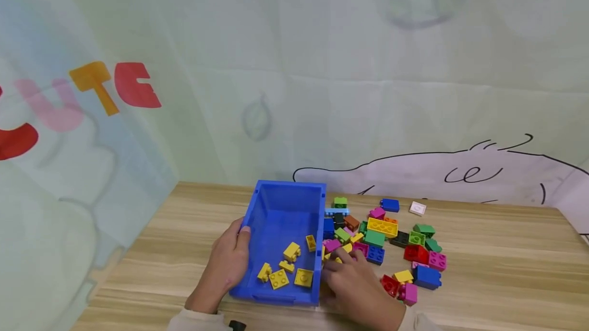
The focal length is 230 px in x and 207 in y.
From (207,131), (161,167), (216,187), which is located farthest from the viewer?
(216,187)

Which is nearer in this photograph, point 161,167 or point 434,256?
point 434,256

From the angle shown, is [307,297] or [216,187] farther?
[216,187]

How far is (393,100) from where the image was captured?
42.1 centimetres

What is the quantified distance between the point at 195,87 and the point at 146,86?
0.104 m

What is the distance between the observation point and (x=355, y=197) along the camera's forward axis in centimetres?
61.2

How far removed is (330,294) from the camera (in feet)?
1.248

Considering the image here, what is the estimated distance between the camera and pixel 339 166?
545 mm

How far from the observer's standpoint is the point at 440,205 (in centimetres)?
57.7

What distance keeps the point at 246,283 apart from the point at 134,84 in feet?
1.556

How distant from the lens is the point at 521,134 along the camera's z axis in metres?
0.427

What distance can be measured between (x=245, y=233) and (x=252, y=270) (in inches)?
4.86

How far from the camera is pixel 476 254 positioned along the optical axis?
0.479 metres

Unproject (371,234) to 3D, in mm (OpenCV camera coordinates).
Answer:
(165, 164, 494)

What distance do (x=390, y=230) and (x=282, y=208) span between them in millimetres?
252

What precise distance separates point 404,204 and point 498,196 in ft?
0.737

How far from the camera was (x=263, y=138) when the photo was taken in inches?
20.53

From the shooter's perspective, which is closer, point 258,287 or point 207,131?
point 258,287

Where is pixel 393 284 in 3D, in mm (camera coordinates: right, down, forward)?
(186, 248, 429)

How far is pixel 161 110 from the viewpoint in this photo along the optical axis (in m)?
0.502

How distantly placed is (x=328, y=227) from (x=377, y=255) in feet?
0.384

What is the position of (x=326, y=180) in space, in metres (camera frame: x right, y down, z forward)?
(0.082, 0.042, 0.586)

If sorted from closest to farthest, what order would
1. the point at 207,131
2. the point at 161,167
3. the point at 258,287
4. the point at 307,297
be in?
the point at 307,297, the point at 258,287, the point at 207,131, the point at 161,167
